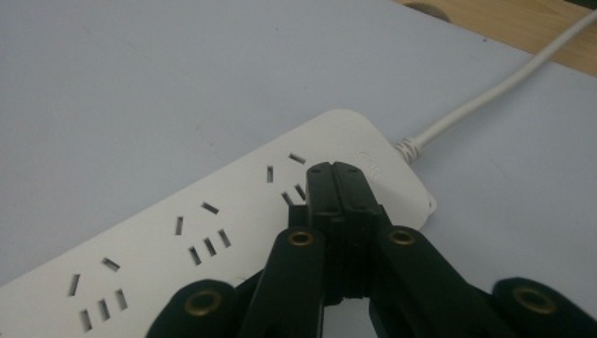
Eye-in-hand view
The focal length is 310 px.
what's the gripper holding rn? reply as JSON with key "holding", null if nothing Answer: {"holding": null}
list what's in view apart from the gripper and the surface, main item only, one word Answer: Powerstrip
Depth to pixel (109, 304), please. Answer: 11.0 centimeters.
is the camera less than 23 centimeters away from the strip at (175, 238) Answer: Yes.
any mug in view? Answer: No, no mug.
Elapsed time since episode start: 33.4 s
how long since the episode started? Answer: It's been 33.4 s since the episode started.
